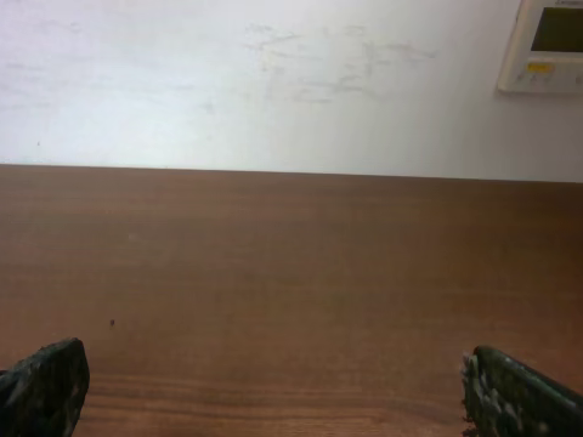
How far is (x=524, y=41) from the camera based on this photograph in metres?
0.54

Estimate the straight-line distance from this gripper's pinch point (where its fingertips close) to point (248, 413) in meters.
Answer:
0.20

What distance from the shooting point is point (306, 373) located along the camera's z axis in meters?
0.30

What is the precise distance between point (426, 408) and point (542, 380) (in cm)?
23.5

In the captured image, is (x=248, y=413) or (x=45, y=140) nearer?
(x=248, y=413)

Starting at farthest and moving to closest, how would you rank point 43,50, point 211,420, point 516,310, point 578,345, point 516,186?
point 516,186 → point 43,50 → point 516,310 → point 578,345 → point 211,420

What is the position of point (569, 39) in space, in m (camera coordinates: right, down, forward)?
(0.375, -0.242, 0.537)

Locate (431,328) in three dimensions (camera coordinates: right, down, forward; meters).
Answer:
(0.123, 0.097, 0.349)

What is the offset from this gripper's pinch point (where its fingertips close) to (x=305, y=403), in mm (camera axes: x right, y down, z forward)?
(12, 95, 181)

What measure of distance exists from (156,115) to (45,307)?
33.4 centimetres

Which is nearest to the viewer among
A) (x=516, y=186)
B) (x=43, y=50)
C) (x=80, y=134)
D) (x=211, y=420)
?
(x=211, y=420)

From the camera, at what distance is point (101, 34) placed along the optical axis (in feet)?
1.71

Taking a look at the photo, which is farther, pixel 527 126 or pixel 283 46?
pixel 527 126

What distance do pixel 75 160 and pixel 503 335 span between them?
2.025 feet

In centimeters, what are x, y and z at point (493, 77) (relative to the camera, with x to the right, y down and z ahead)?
(29.1, -20.4, 57.1)

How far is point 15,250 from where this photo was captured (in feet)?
1.35

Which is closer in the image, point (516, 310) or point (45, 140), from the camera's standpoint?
point (516, 310)

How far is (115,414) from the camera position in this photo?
26.0 cm

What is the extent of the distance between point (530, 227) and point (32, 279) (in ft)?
1.91

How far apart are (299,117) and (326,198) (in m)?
0.13

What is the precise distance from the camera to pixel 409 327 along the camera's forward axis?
349 millimetres

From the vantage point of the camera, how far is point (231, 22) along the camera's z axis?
522 mm

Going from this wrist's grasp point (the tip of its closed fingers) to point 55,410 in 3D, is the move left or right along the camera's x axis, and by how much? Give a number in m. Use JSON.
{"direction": "left", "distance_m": 0.047}

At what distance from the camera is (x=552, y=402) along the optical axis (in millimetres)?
68

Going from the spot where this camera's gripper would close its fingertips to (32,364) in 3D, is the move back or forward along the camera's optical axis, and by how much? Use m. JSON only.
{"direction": "back", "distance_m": 0.021}

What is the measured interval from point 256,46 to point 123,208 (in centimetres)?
28.3

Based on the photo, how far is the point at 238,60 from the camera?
1.792 ft
